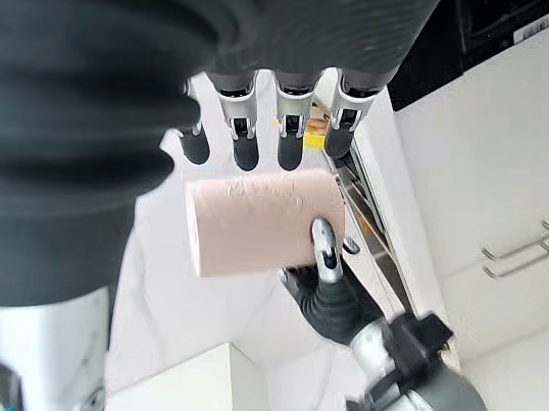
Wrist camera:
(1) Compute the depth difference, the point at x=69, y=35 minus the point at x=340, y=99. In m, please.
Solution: -0.086 m
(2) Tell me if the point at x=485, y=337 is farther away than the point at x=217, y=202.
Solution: yep
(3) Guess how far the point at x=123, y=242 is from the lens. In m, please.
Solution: 0.071 m
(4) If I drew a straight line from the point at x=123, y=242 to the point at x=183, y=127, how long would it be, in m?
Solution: 0.029 m
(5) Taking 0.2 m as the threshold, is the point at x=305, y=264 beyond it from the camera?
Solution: yep
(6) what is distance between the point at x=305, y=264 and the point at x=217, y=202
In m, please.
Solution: 0.105 m
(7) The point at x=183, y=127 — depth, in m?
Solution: 0.070 m
